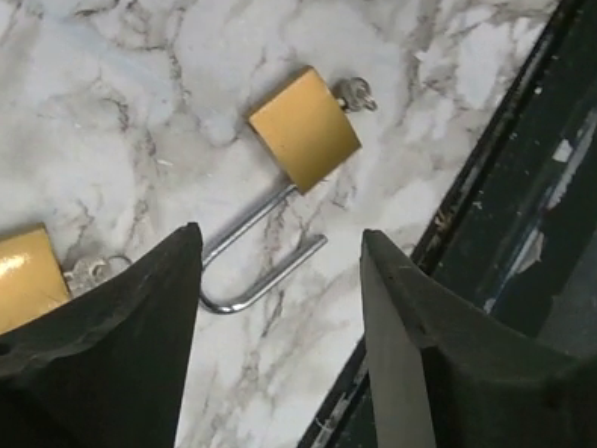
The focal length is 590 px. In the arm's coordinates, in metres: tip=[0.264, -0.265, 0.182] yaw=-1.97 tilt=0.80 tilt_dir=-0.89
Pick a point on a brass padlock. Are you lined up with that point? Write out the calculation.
Brass padlock: pixel (304, 127)
Where the gripper would land if lowered vertically: (146, 147)
Error right in the image ≈ 0.079 m
Error up in the image ≈ 0.007 m
Image right, in the arm's axes = (cos(yaw), sin(yaw)) = (cos(-1.97), sin(-1.97)) = (-0.389, -0.921)
Image up, in the arm's axes = (-sin(yaw), cos(yaw)) = (0.921, -0.389)
Move = error right * image right + error up * image up = 0.079 * (-0.389, -0.921) + 0.007 * (0.921, -0.389) = (-0.024, -0.075) m
Target = tip + move = (0.264, -0.265) + (-0.024, -0.075) = (0.240, -0.340) m
Length of the move = sqrt((-0.024)^2 + (-0.075)^2) = 0.079 m
Lined up (within 0.02 m)? 0.079 >= 0.02, so no
